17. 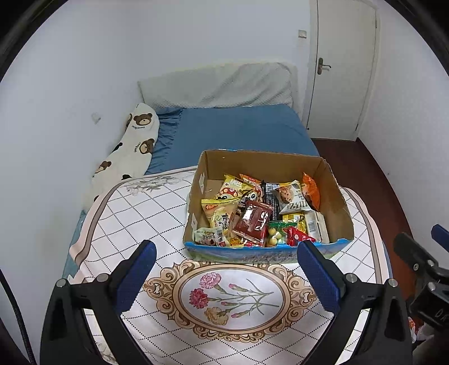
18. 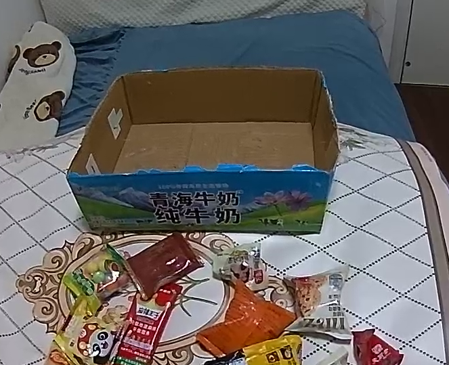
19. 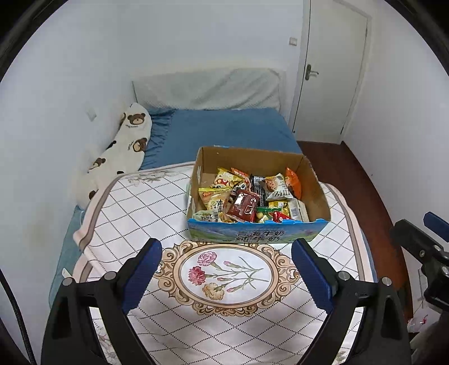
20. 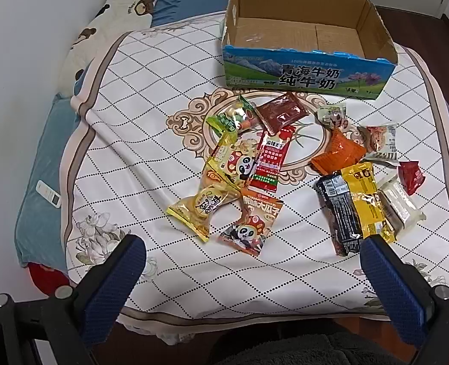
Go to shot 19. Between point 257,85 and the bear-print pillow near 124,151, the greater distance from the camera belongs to point 257,85.
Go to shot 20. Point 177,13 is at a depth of 1.118 metres.
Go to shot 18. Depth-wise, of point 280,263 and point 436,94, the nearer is point 280,263.
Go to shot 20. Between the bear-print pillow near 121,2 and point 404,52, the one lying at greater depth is the bear-print pillow near 121,2.
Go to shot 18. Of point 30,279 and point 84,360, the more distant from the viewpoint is point 30,279.
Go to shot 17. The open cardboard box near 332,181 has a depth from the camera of 0.371 metres.
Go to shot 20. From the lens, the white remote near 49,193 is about 0.768 metres away.
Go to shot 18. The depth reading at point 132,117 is 0.852 metres.
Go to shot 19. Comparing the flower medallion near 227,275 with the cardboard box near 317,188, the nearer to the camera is the flower medallion.
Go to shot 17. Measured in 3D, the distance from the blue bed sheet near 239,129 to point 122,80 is 1.138 metres.
